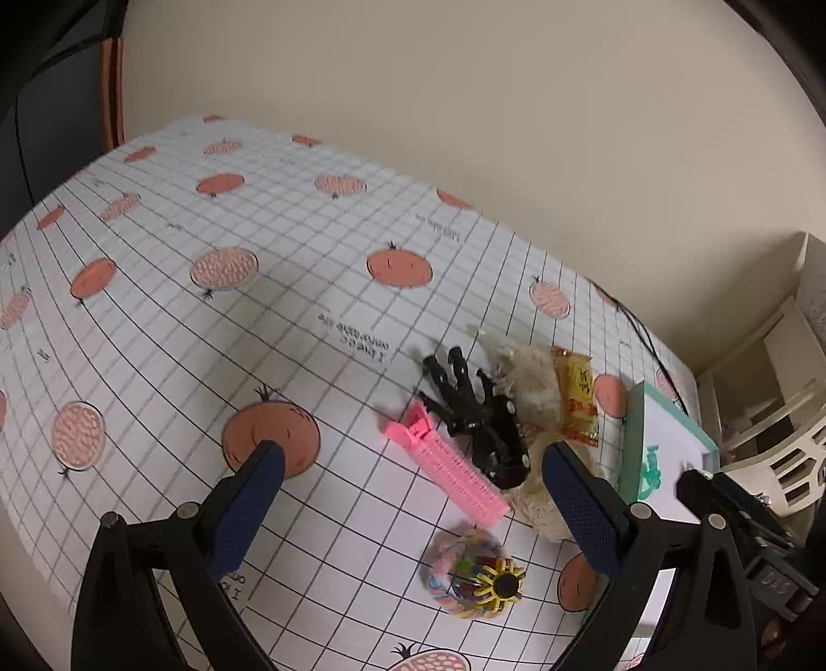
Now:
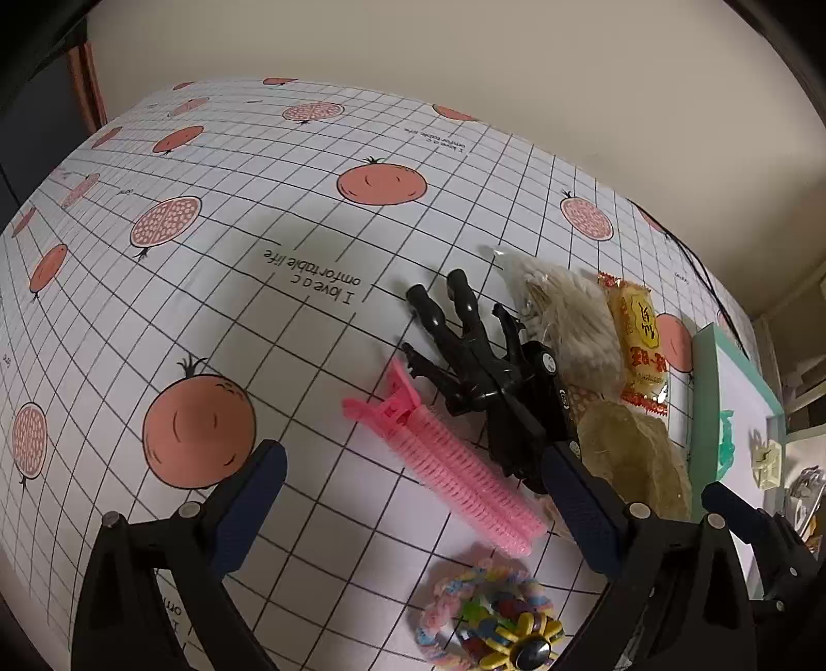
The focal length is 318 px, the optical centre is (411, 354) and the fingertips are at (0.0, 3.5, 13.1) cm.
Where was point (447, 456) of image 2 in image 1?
[450, 459]
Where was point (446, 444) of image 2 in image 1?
[448, 454]
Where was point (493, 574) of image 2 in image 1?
[476, 539]
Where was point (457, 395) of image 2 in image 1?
[453, 424]
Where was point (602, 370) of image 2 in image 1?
[546, 413]
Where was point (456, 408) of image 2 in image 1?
[453, 432]
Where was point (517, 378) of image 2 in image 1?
[491, 415]
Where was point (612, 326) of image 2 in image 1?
[556, 385]
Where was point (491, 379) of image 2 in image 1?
[475, 415]
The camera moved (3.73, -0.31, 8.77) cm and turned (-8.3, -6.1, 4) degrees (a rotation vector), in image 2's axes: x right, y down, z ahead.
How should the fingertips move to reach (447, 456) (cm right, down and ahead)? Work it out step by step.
Same point in image 1: (450, 459)
Lens distortion: small
With the camera's turn undone = (450, 459) rotated by (8.3, 6.1, -4) degrees = (489, 407)
Shift in y = 407 − 456 = -49 px
Pixels from centre = 407 − 354 = 53 px
Depth = (focal length × move down − pixels from centre × move ahead) / shift = (318 × (-0.31) − 53 × 8.77) / (-49) = (-98.58 − 464.81) / (-49) = -563.39 / (-49) = 11.5 cm
Right of the camera = (x − centre x) × depth / focal length = (447 − 411) × 11.5 / 318 = 1.3 cm
Down from the camera = (y − centre y) × depth / focal length = (456 − 354) × 11.5 / 318 = 3.7 cm
Offset = (right, down, depth) − fingertips = (1.3, 3.7, 11.5) − (0.0, 3.5, 13.1) = (1.3, 0.2, -1.6) cm
Between the fingers? yes
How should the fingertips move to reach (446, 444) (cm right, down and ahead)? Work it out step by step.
Same point in image 1: (448, 454)
Lens distortion: small
With the camera's turn undone = (448, 454) rotated by (8.3, 6.1, -4) degrees = (486, 403)
Shift in y = 403 − 444 = -41 px
Pixels from centre = 403 − 354 = 49 px
Depth = (focal length × move down − pixels from centre × move ahead) / shift = (318 × (-0.31) − 49 × 8.77) / (-41) = (-98.58 − 429.73) / (-41) = -528.31 / (-41) = 12.9 cm
Right of the camera ≈ 1.5 cm
Down from the camera ≈ 3.8 cm
Offset = (right, down, depth) − fingertips = (1.5, 3.8, 12.9) − (0.0, 3.5, 13.1) = (1.5, 0.3, -0.2) cm
Between the fingers? yes
